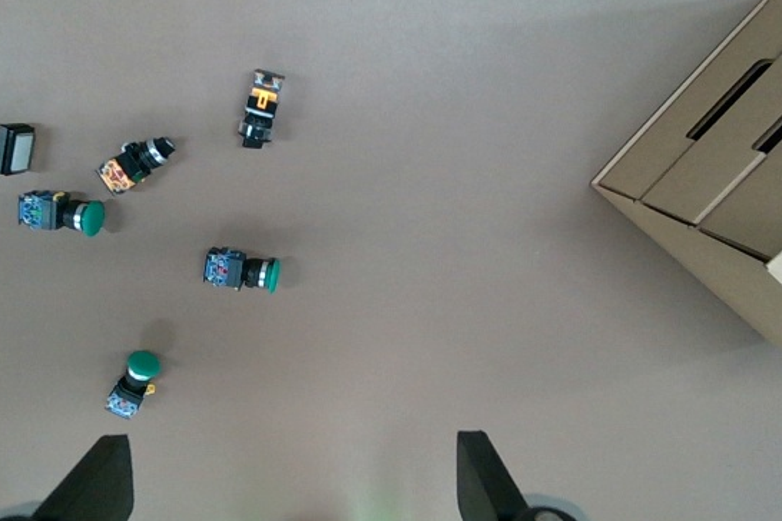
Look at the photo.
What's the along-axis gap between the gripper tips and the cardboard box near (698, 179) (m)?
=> Around 0.305 meters forward.
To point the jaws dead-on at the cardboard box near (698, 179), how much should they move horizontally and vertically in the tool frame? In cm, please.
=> Go 32.2 centimeters to the right and 7.5 centimeters up.
